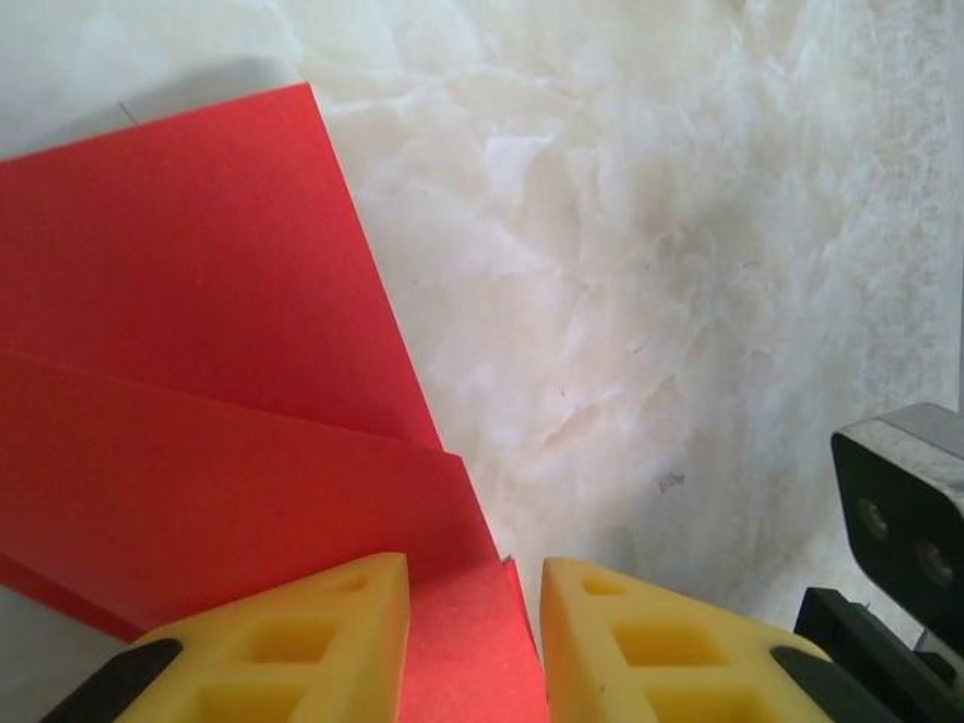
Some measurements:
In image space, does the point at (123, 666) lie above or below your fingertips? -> below
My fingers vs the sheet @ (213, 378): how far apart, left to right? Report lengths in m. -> 0.036 left
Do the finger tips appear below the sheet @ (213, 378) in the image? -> yes
